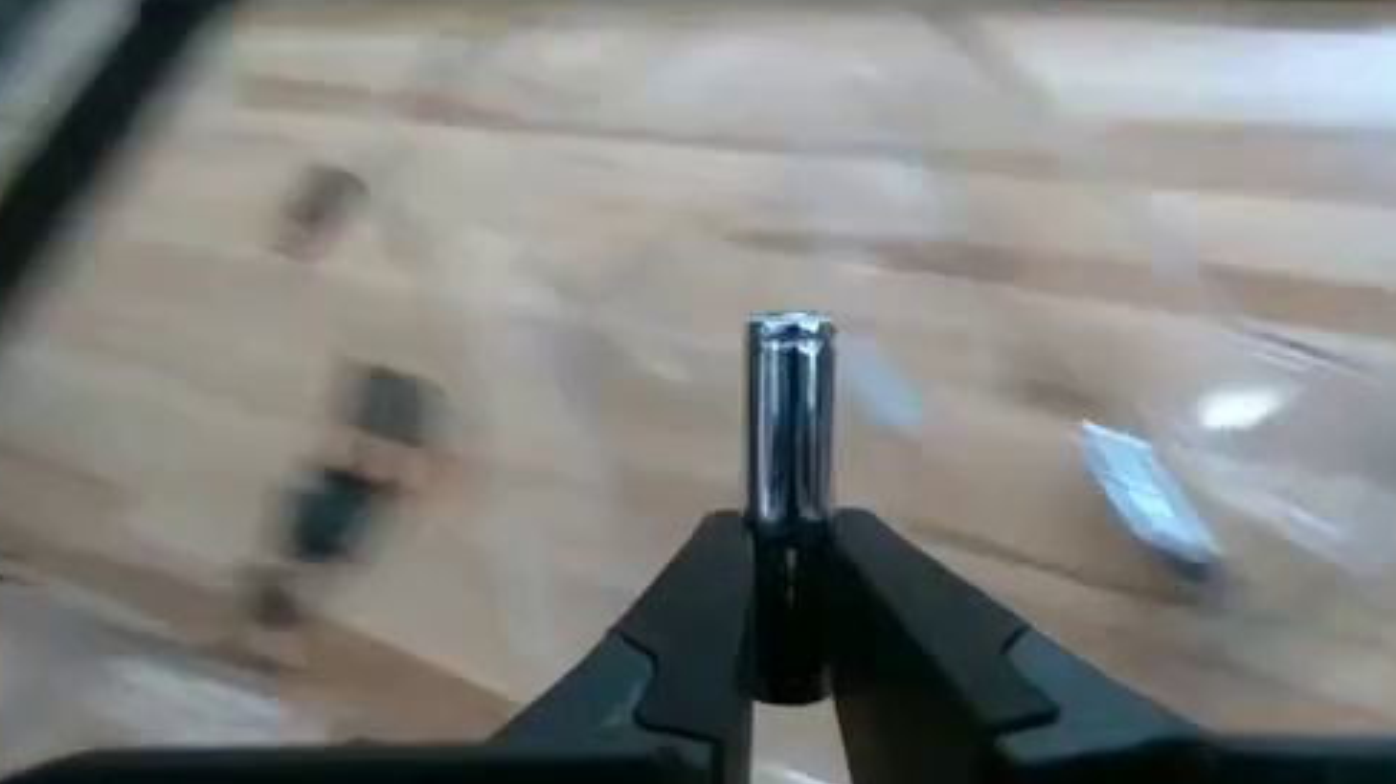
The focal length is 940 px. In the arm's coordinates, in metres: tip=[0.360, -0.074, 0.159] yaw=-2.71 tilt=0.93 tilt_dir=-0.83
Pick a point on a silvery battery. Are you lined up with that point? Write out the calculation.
Silvery battery: at (785, 420)
Going straight down, the gripper lands at: (793, 550)
Gap right in the image ≈ 0.005 m
Gap up in the image ≈ 0.009 m
Image right, in the arm's axes = (cos(yaw), sin(yaw)) = (cos(-2.71), sin(-2.71)) = (-0.908, -0.418)
Image up, in the arm's axes = (-sin(yaw), cos(yaw)) = (0.418, -0.908)
Move = gap right * image right + gap up * image up = 0.005 * (-0.908, -0.418) + 0.009 * (0.418, -0.908) = (-0.001, -0.010) m
Target = tip + move = (0.360, -0.074) + (-0.001, -0.010) = (0.359, -0.084) m
Distance to move = sqrt((-0.001)^2 + (-0.010)^2) = 0.010 m
Lined up (within 0.02 m)? 0.010 < 0.02, so yes
